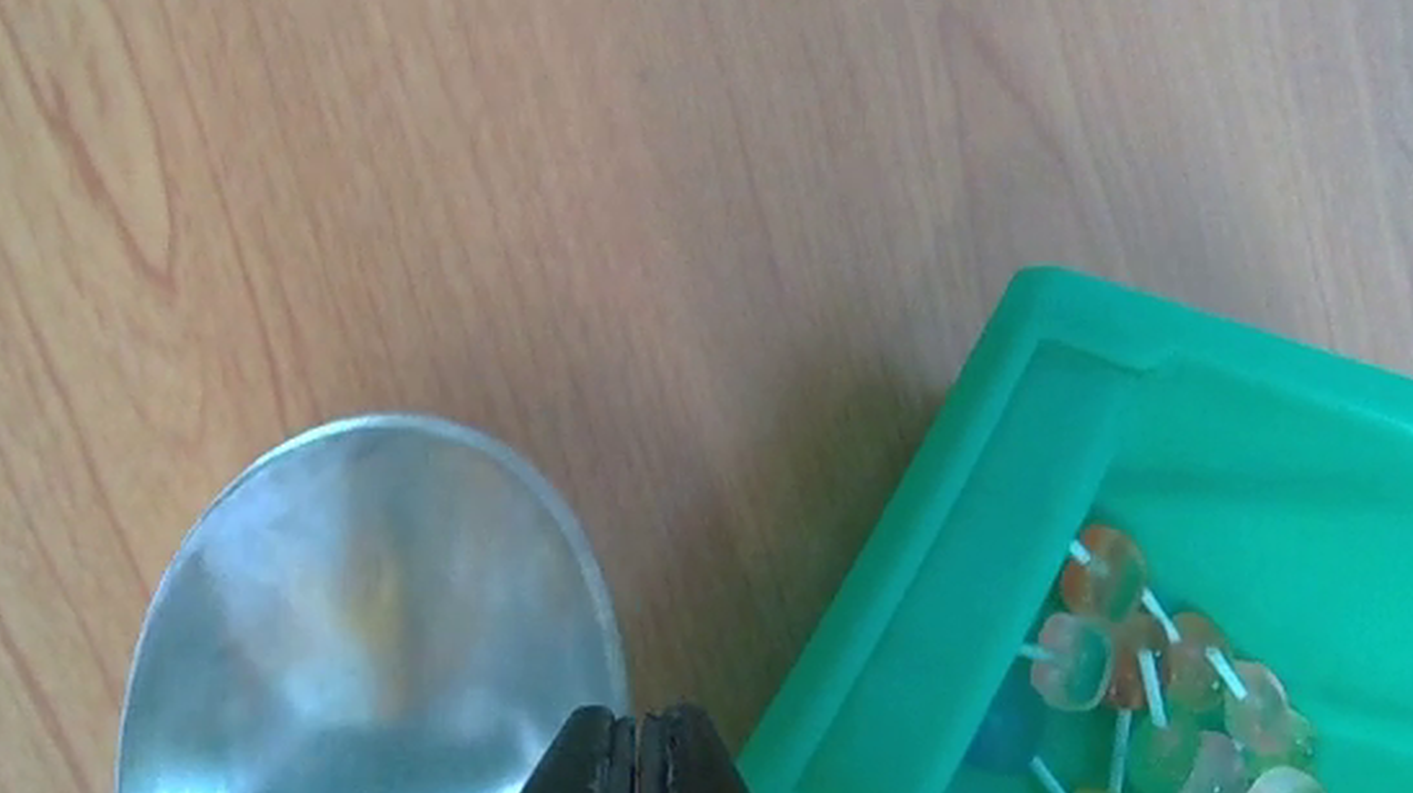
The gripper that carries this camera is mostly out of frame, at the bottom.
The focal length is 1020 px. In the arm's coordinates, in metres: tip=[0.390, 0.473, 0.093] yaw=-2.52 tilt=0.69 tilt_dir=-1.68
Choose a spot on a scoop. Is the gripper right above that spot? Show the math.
Scoop: at (381, 626)
Where the gripper would land: (432, 636)
Error right in the picture ≈ -0.008 m
Error up in the picture ≈ 0.002 m
Picture right, in the arm's axes = (cos(yaw), sin(yaw)) = (cos(-2.52), sin(-2.52)) = (-0.813, -0.582)
Picture up, in the arm's axes = (-sin(yaw), cos(yaw)) = (0.582, -0.813)
Move = error right * picture right + error up * picture up = -0.008 * (-0.813, -0.582) + 0.002 * (0.582, -0.813) = (0.008, 0.003) m
New position = tip + move = (0.390, 0.473) + (0.008, 0.003) = (0.398, 0.476) m
Length of the move = sqrt(0.008^2 + 0.003^2) = 0.009 m
Lined up (within 0.02 m)? 0.009 < 0.02, so yes
